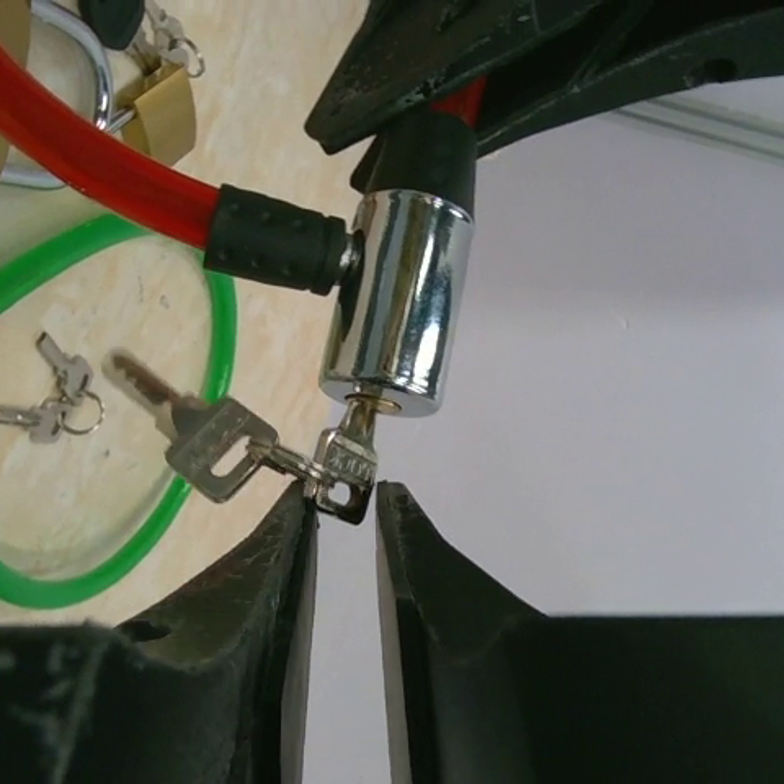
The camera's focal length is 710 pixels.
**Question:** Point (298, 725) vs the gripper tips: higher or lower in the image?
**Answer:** lower

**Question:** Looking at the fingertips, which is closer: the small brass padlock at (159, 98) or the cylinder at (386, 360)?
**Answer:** the cylinder

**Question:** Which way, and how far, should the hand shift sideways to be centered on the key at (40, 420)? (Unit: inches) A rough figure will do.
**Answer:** left 5 inches

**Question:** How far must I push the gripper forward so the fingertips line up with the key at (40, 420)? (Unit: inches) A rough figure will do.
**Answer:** 4 inches

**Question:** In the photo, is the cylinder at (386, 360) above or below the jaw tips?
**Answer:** above

